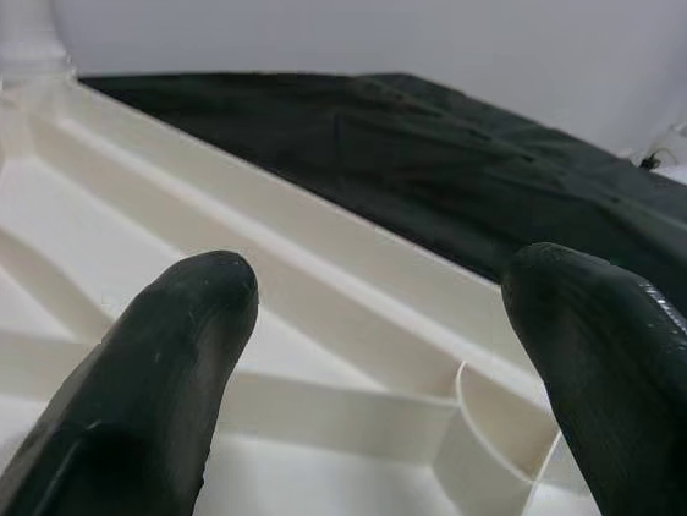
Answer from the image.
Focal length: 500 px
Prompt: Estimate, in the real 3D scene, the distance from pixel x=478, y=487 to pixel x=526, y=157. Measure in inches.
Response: 14.5 in or so.

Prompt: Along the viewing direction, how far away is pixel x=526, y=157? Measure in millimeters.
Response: The depth is 457 mm.

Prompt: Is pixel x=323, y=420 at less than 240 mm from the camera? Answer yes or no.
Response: yes

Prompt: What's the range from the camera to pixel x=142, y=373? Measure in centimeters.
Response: Estimated at 6.0 cm.

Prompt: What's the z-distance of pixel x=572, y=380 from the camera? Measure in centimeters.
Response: About 7.7 cm from the camera.

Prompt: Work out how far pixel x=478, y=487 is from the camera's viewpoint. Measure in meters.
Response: It's 0.153 m away.

